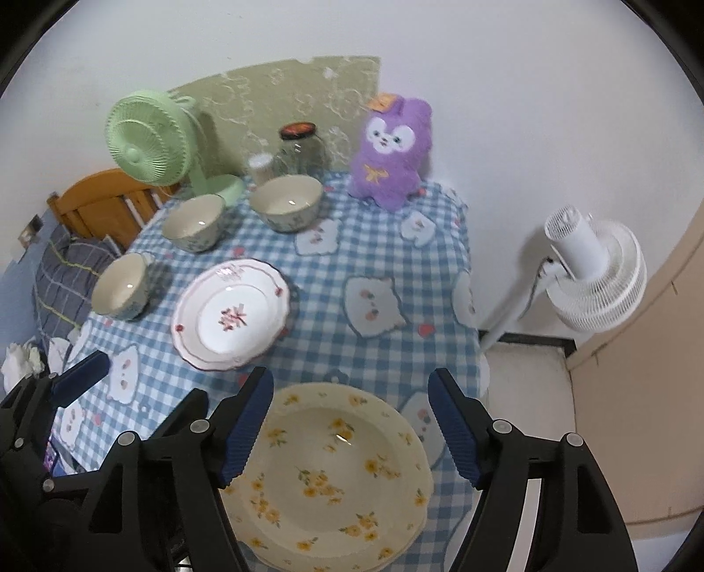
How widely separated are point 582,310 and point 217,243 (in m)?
0.735

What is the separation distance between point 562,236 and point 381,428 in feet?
1.561

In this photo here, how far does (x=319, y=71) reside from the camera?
1.216 feet

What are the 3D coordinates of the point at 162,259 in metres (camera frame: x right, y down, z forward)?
(-0.367, -0.084, 0.436)

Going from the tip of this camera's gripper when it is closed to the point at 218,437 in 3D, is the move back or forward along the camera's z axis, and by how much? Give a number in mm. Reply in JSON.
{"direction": "back", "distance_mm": 61}

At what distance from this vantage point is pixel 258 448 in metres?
0.234

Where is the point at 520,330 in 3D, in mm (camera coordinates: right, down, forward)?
(729, 121, 991)

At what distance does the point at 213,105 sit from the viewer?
42.8 centimetres

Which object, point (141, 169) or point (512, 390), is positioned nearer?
point (141, 169)

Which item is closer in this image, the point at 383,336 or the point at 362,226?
the point at 383,336

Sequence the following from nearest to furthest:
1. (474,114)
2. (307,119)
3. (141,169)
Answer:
(141,169) → (474,114) → (307,119)

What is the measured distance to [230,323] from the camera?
34.8 cm

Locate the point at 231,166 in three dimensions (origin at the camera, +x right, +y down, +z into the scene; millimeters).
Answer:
(-296, -339, 569)

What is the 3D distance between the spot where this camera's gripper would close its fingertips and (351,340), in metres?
0.207

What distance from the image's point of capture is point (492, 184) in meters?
0.513

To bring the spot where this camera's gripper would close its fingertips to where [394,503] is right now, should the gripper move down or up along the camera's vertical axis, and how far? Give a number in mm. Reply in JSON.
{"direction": "down", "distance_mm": 150}

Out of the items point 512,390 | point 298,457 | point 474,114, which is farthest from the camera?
point 512,390

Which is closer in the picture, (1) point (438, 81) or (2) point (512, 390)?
(1) point (438, 81)

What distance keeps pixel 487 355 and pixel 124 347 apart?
4.018 feet

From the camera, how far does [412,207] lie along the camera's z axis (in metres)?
0.485

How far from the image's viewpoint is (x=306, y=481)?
8.97 inches

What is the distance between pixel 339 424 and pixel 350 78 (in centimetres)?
55.6

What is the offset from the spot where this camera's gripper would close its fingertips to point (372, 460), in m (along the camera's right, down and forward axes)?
(0.021, 0.122, 0.108)

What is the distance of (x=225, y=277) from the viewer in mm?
375

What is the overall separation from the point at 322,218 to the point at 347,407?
1.128 feet

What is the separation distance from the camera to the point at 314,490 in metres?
0.223

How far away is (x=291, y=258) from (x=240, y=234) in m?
0.128
